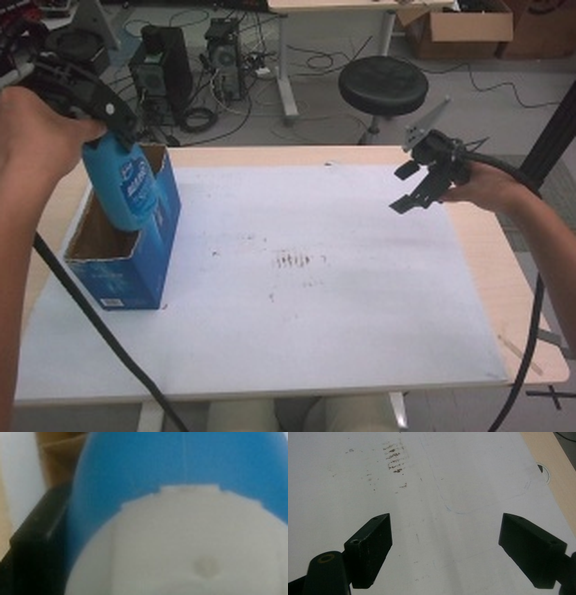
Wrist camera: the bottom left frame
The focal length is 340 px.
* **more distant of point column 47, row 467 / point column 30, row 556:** Point column 47, row 467.
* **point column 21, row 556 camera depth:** 3 inches.
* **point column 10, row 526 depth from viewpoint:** 18 inches.
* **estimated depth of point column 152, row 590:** 2 inches.
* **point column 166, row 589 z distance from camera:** 2 inches.
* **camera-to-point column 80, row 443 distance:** 11 inches.
